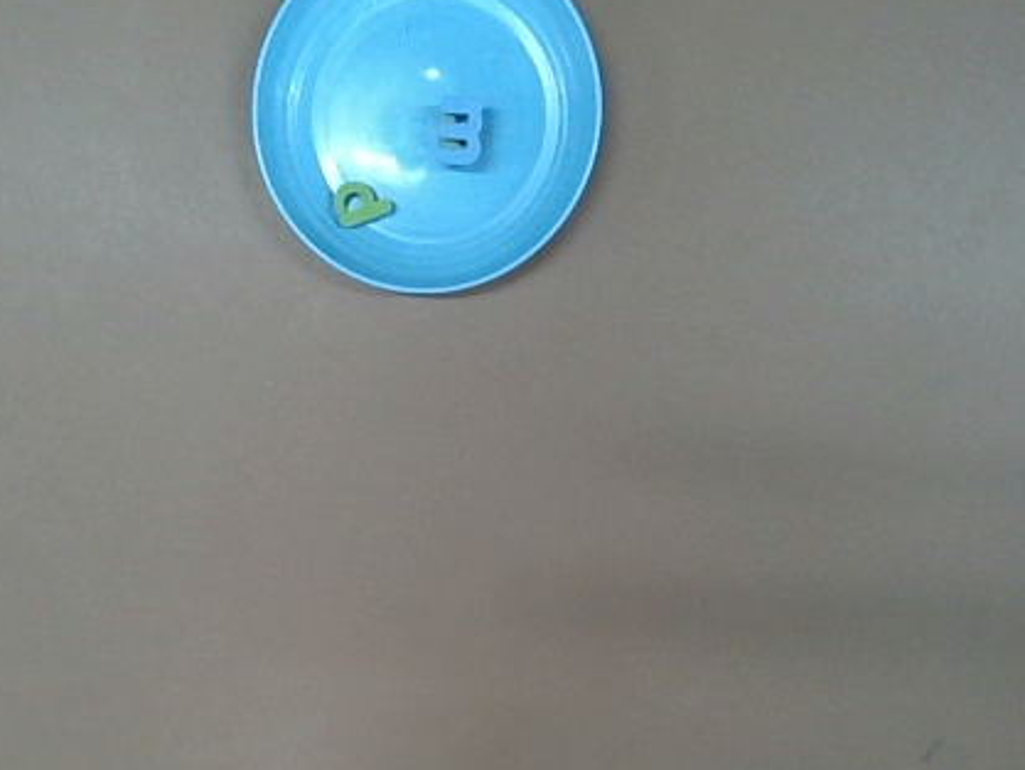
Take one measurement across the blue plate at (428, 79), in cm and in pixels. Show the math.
True size: about 19.8 cm
Edges: (254, 108), (600, 108)
Apparent size = 600 - 254 = 346 px
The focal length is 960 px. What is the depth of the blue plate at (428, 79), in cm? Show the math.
Depth = focal length * true size / apparent size = 960 * 19.8 / 346 = 54.9 cm
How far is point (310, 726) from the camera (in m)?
0.65
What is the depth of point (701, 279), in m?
0.57
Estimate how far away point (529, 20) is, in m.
0.54
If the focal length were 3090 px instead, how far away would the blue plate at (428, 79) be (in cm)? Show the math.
Depth = focal length * true size / apparent size = 3090 * 19.8 / 346 = 176.8 cm
